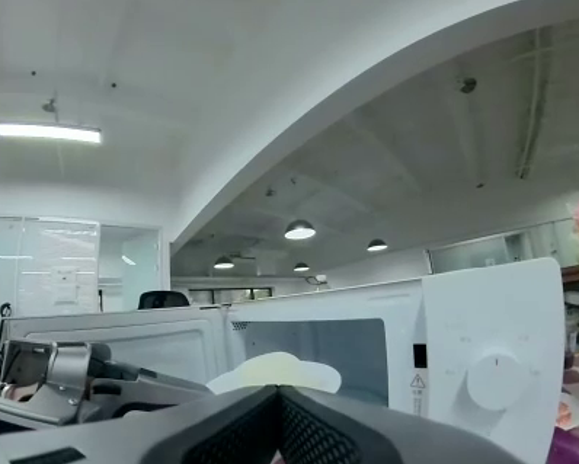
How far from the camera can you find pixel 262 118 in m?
1.751

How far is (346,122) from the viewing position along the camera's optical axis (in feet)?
9.159

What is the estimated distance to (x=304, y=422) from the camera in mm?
67

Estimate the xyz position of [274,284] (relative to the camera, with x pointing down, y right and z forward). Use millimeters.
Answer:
(1401, -413, 5759)

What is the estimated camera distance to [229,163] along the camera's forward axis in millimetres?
2088

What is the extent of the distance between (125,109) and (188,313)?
3395 millimetres

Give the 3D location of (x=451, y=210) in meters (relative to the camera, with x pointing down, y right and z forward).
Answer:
(-0.622, 3.561, 4.313)

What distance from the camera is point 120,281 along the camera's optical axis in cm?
270.1

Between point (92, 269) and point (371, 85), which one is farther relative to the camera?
point (92, 269)

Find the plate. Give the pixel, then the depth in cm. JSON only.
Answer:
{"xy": [274, 371], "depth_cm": 19.8}

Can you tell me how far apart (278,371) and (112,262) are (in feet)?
11.892

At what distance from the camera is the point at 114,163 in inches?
116.20

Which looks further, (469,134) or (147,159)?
(147,159)

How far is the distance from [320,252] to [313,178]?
106.73 inches

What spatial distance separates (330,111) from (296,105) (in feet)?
0.840

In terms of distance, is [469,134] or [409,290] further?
[469,134]

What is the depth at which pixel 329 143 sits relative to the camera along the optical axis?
3.135 metres

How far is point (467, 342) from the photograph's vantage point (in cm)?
11.0
